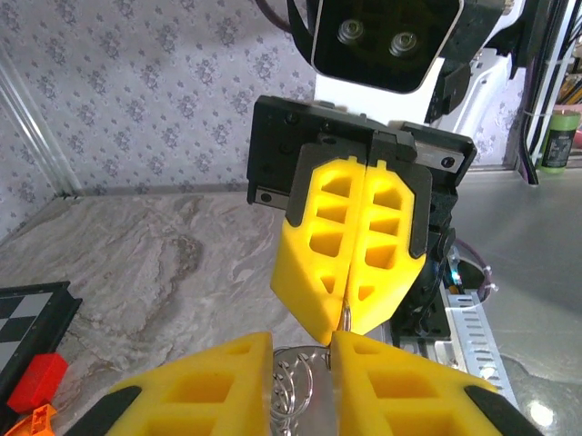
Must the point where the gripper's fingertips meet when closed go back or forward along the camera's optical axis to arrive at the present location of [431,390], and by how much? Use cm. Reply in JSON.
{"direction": "back", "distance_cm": 2.9}

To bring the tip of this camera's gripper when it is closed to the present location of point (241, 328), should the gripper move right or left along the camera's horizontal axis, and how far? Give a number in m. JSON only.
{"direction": "left", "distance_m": 0.073}

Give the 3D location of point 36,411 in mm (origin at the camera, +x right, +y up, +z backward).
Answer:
(-287, -215, -392)

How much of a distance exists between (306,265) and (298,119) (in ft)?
0.224

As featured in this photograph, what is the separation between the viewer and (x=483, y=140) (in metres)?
0.695

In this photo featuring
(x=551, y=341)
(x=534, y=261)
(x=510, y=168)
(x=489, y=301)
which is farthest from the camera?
(x=510, y=168)

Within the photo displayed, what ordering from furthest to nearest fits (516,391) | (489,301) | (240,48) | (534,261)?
(240,48) → (534,261) → (489,301) → (516,391)

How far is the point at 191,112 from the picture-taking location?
0.736 metres

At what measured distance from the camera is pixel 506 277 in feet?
1.621

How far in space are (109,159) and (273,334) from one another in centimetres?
62.1

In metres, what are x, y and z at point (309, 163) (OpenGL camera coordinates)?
(0.005, 0.021, -0.135)

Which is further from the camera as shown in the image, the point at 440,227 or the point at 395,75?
the point at 440,227

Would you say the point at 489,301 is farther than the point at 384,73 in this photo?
Yes

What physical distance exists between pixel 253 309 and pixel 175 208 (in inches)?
12.95

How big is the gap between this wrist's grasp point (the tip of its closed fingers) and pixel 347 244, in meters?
0.041

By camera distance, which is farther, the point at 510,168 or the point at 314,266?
the point at 510,168

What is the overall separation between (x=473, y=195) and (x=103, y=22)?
0.751 meters

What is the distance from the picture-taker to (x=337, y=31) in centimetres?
12.1

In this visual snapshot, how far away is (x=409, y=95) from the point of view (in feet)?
0.531

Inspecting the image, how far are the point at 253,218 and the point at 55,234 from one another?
396 millimetres

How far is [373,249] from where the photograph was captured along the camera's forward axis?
0.124 m

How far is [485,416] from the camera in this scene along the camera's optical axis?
0.182 feet

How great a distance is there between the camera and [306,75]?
0.667 meters

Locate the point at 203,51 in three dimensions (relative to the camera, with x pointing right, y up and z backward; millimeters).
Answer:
(-172, 312, -661)

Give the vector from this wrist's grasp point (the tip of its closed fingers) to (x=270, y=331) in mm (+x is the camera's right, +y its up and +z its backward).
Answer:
(-34, -112, -374)

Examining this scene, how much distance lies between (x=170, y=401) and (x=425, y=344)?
425 millimetres

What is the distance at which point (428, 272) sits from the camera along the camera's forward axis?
47.0cm
